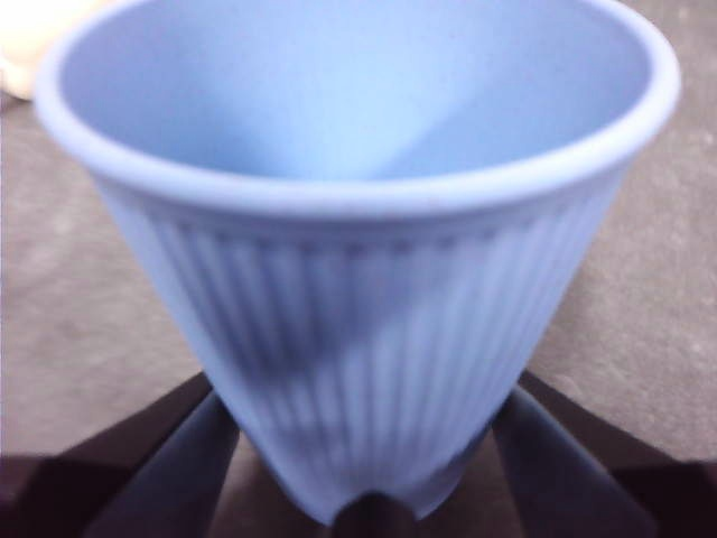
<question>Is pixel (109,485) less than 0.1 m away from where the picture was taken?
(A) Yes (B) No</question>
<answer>(A) Yes</answer>
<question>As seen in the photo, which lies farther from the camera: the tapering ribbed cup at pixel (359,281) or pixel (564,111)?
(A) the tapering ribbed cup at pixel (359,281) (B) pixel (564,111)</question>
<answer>(B) pixel (564,111)</answer>
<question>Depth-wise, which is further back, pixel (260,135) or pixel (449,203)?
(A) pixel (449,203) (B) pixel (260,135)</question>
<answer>(B) pixel (260,135)</answer>
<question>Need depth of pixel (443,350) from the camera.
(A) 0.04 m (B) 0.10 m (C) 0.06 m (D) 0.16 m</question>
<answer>(C) 0.06 m</answer>
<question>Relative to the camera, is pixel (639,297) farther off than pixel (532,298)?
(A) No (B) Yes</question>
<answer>(B) Yes</answer>
